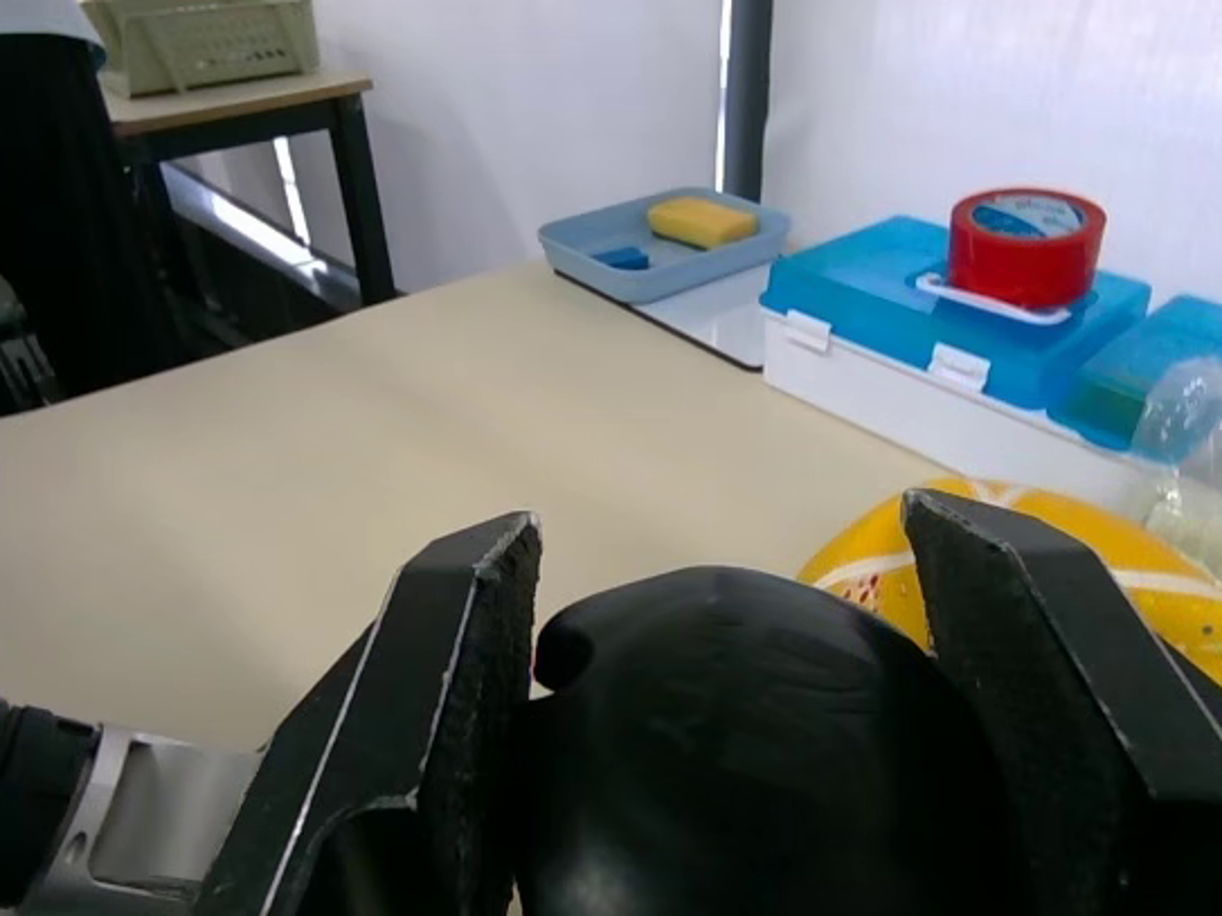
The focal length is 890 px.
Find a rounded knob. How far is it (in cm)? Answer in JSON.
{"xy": [748, 800], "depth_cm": 6.6}
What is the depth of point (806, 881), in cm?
6.3
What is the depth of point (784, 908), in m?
0.063
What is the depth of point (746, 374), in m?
0.717
